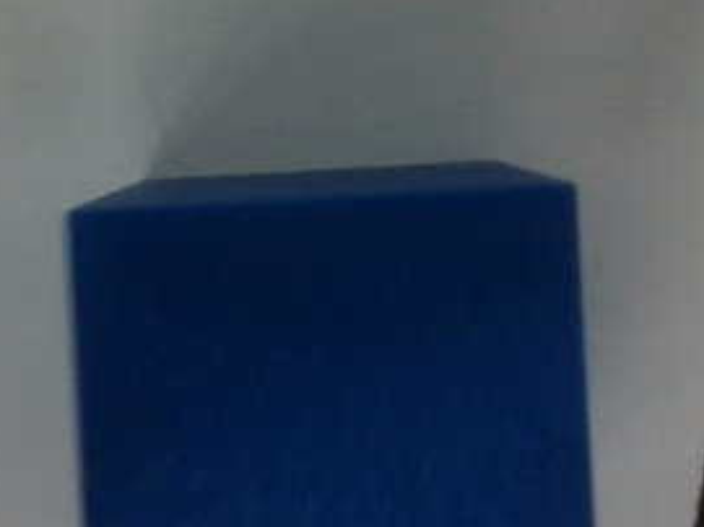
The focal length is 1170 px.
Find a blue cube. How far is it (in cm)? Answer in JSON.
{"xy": [331, 315], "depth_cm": 11.5}
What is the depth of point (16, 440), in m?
0.165
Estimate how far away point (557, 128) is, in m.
0.161
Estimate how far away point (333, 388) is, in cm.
11.5
